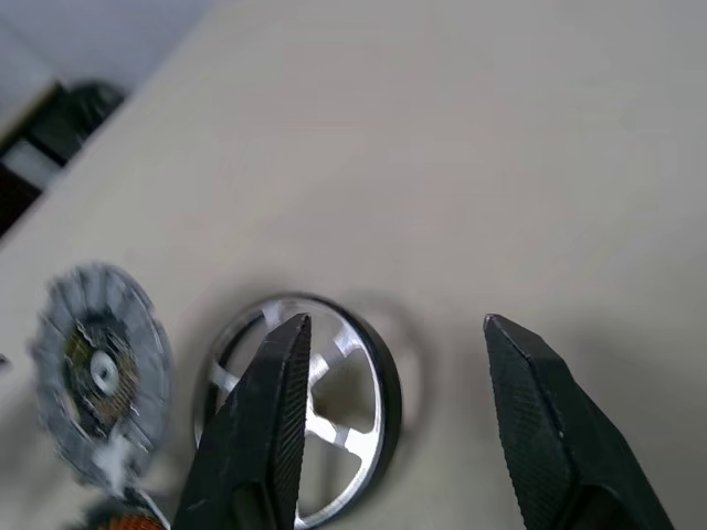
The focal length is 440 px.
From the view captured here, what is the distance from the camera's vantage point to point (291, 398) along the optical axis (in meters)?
0.07

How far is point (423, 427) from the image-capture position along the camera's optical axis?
138 millimetres

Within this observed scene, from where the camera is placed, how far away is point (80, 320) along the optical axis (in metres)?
0.18

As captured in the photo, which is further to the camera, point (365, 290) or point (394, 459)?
point (365, 290)

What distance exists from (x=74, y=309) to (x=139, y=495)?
0.263ft

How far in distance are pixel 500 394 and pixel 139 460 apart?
0.14m

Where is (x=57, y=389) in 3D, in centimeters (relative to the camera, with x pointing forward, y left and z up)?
(18.5, 12.4, -5.4)

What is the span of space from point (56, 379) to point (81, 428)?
1.03 inches

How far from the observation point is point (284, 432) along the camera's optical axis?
69mm

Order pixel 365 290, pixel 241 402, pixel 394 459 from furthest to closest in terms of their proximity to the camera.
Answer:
pixel 365 290, pixel 394 459, pixel 241 402

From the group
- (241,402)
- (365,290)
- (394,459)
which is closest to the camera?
(241,402)

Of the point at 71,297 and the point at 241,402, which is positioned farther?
the point at 71,297

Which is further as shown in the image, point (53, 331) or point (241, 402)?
point (53, 331)

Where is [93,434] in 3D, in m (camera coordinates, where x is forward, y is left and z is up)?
(0.172, 0.102, -0.068)

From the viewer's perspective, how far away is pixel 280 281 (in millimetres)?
217

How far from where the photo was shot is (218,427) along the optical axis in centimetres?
6.7

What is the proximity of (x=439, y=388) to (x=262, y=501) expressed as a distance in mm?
92

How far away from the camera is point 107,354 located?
0.17 meters

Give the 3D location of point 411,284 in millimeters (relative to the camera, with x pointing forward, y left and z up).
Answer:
(175, -25, -8)

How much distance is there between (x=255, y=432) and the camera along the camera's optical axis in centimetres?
6.6

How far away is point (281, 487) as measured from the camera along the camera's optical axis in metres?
0.07

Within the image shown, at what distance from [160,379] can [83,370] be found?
4.7 cm

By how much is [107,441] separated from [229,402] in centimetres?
13.0
